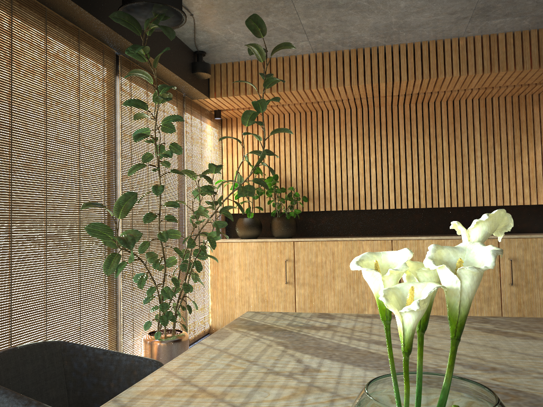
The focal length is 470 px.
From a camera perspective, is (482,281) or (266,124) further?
(266,124)

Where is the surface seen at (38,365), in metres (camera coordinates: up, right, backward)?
(-0.74, -1.06, -2.14)

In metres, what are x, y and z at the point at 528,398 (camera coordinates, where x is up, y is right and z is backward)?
(-0.57, 0.76, -1.38)

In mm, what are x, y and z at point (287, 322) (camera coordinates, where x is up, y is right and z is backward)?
(-641, 84, -2534)

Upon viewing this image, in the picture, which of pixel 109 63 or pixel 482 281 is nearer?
pixel 109 63

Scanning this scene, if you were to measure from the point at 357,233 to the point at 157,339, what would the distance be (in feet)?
11.2

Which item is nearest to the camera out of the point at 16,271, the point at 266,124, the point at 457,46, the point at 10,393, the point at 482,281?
the point at 10,393

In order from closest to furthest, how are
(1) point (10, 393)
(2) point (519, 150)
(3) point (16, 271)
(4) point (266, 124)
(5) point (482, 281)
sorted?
1. (1) point (10, 393)
2. (3) point (16, 271)
3. (5) point (482, 281)
4. (2) point (519, 150)
5. (4) point (266, 124)

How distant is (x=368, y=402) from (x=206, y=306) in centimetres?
567

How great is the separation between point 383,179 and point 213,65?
8.96 feet

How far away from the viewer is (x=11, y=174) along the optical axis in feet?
9.97

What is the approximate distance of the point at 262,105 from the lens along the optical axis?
4.10 m

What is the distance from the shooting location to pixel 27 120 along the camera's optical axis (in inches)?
126

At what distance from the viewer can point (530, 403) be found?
1.34 metres

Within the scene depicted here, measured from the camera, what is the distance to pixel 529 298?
5.44 m

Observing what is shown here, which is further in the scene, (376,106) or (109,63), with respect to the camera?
(376,106)

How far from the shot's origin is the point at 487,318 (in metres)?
2.51

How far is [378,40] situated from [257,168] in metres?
2.26

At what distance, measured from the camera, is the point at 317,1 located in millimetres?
4319

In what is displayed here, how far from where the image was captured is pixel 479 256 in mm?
775

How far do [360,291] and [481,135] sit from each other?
103 inches

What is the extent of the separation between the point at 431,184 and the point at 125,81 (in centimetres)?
425

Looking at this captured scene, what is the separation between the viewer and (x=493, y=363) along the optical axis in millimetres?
1728
